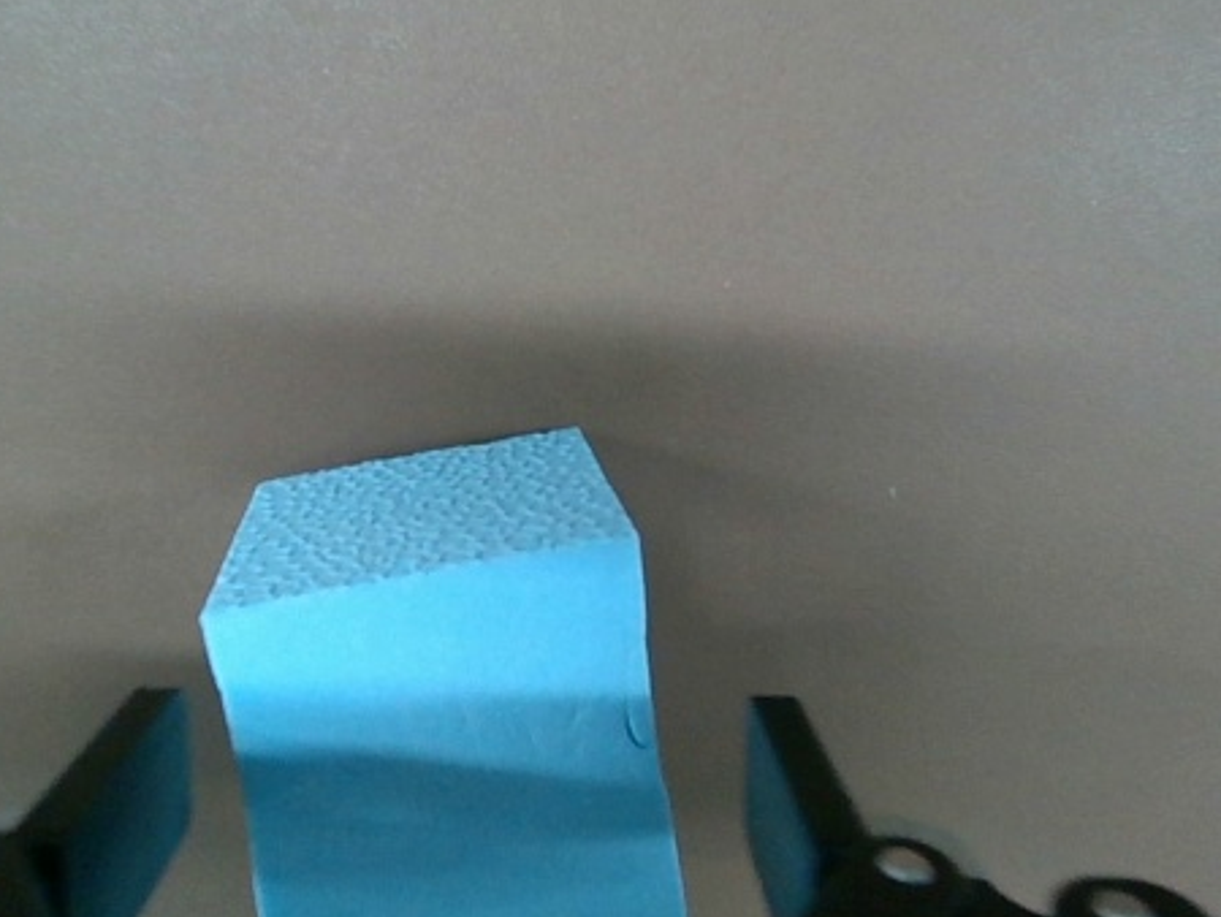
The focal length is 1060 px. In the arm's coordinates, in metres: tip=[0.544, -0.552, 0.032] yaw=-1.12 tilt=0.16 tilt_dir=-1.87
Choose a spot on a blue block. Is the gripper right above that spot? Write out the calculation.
Blue block: pixel (443, 723)
Going straight down, the gripper lands at: (468, 724)
Gap right in the image ≈ -0.003 m
Gap up in the image ≈ 0.014 m
Image right, in the arm's axes = (cos(yaw), sin(yaw)) = (cos(-1.12), sin(-1.12)) = (0.436, -0.900)
Image up, in the arm's axes = (-sin(yaw), cos(yaw)) = (0.900, 0.436)
Move = gap right × image right + gap up × image up = -0.003 × (0.436, -0.900) + 0.014 × (0.900, 0.436) = (0.011, 0.009) m
New position = tip + move = (0.544, -0.552) + (0.011, 0.009) = (0.555, -0.543) m
Distance to move = √(0.011² + 0.009²) = 0.014 m
Lined up (within 0.02 m)? 0.014 < 0.02, so yes
